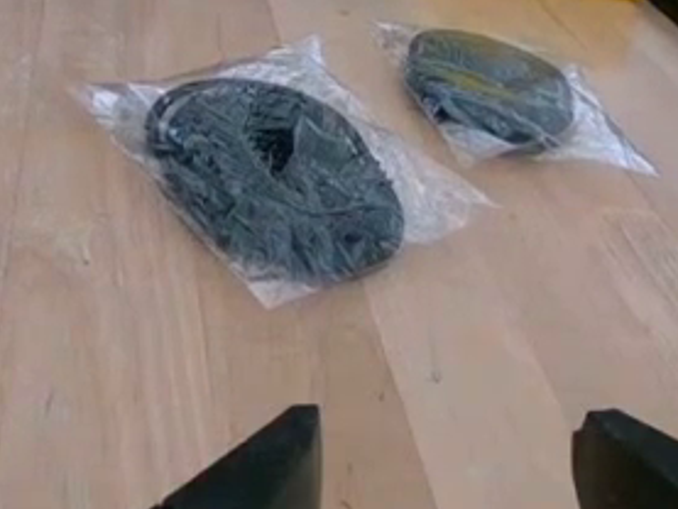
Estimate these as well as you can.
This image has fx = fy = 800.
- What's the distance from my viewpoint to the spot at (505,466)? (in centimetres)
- 19.3 centimetres, roughly.
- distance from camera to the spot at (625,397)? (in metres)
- Its depth is about 0.225 metres.
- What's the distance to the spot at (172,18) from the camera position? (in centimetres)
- Approximately 33.8 centimetres.
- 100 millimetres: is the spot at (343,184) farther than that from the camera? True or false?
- true
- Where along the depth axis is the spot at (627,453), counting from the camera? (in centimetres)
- Approximately 8.6 centimetres.
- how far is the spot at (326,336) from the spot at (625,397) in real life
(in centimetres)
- ~9.0 centimetres
